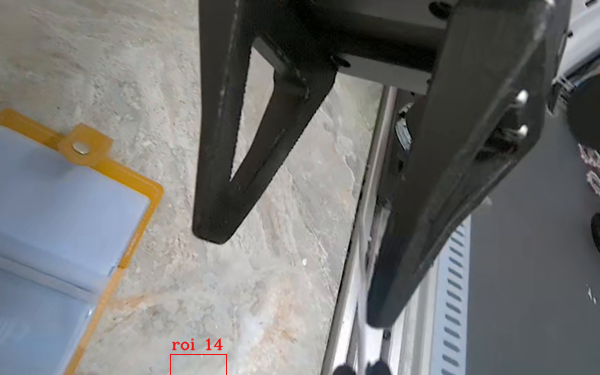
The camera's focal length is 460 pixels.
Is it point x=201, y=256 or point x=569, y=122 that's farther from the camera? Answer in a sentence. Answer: From the camera's viewpoint, the farther of point x=201, y=256 and point x=569, y=122 is point x=569, y=122.
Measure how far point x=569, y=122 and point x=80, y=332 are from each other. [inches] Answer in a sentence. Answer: Between point x=569, y=122 and point x=80, y=332, the distance is 29.2 in.
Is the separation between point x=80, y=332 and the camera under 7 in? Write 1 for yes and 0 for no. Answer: 0
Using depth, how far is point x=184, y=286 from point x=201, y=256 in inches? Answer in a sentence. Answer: The real-world distance between point x=184, y=286 and point x=201, y=256 is approximately 0.9 in.
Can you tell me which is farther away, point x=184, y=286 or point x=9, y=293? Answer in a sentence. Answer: Comparing point x=9, y=293 and point x=184, y=286, the more distant object is point x=184, y=286.
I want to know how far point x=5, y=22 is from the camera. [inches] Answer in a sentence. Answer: From where the picture was taken, point x=5, y=22 is about 13.0 in away.
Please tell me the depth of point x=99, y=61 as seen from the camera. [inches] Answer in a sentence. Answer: In this image, the depth of point x=99, y=61 is roughly 13.8 in.
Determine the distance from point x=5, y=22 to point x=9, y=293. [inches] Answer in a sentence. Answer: Point x=5, y=22 and point x=9, y=293 are 6.9 in apart.
